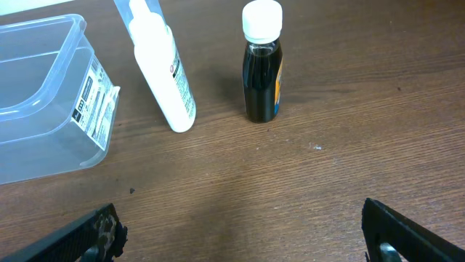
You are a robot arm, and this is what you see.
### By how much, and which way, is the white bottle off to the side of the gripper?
The side-to-side move that centers the gripper on the white bottle is 2.3 inches left.

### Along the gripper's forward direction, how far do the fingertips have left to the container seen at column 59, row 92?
For the fingertips to be even with the container seen at column 59, row 92, the arm must advance 4.5 inches.

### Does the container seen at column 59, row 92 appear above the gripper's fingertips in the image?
Yes.

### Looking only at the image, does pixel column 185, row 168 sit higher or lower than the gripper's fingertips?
In the image, pixel column 185, row 168 appears higher than the gripper's fingertips.

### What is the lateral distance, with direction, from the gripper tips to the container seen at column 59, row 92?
Measured left/right from the fingertips, the container seen at column 59, row 92 sits 5.5 inches left.

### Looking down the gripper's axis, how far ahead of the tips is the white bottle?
The remaining forward travel before the fingers are even with the white bottle is 4.7 inches.

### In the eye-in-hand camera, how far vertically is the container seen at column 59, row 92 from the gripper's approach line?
Seen from the wrist camera, the container seen at column 59, row 92 sits off the gripper axis vertically, at 0.8 inches up.

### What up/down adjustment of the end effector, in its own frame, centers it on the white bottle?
Aligning the fingers with the white bottle, as seen in the wrist camera, takes a vertical move of 2.0 inches up.

